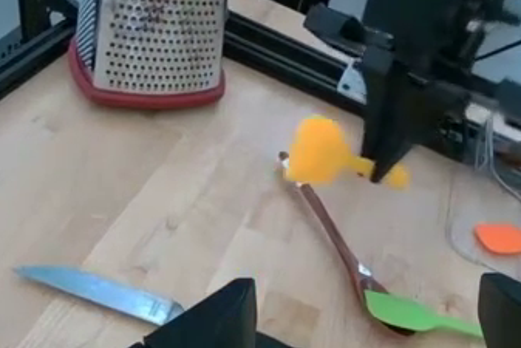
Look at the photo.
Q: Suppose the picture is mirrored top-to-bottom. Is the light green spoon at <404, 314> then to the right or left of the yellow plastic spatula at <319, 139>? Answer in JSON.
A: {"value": "right"}
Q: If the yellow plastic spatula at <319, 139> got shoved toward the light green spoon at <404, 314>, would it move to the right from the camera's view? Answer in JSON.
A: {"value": "yes"}
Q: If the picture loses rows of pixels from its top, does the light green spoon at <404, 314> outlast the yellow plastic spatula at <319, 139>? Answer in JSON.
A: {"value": "yes"}
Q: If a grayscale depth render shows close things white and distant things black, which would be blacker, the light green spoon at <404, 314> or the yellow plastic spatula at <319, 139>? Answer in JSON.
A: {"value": "the light green spoon"}
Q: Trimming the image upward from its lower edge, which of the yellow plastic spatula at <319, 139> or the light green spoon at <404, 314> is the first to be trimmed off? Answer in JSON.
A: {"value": "the light green spoon"}
